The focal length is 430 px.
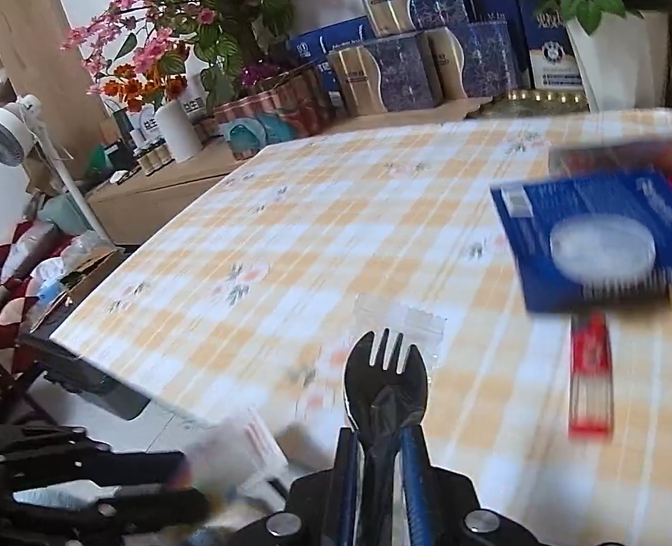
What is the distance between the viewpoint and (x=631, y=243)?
21.5cm

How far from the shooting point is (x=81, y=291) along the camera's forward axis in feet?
3.346

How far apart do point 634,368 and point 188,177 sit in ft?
3.731

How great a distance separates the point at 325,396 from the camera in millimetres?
267

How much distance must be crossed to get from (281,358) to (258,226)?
0.250 meters

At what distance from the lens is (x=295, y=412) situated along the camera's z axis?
0.264 m

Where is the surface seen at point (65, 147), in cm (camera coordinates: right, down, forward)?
(-124.1, -61.7, 164.0)

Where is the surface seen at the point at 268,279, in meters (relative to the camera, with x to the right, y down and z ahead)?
(-0.064, 0.006, 0.410)

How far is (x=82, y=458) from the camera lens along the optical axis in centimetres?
18.2

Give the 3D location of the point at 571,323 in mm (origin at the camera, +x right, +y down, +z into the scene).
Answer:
(147, 28, 240)

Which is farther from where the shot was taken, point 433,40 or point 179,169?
point 179,169

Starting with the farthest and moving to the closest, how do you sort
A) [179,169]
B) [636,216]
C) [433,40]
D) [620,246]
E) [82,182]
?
[82,182] > [179,169] > [433,40] > [636,216] > [620,246]

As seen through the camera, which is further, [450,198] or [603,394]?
[450,198]

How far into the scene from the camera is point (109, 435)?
42.41 inches

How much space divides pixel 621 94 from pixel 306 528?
2.208 ft

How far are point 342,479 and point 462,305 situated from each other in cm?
22.0

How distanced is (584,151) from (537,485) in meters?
0.267

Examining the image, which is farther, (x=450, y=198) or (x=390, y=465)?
(x=450, y=198)

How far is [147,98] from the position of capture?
3.880 feet

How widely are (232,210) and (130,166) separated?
4.274 feet

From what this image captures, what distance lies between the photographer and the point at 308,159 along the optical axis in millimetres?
688

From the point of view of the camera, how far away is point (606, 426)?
0.177m

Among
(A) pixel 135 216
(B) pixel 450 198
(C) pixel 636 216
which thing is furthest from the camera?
(A) pixel 135 216
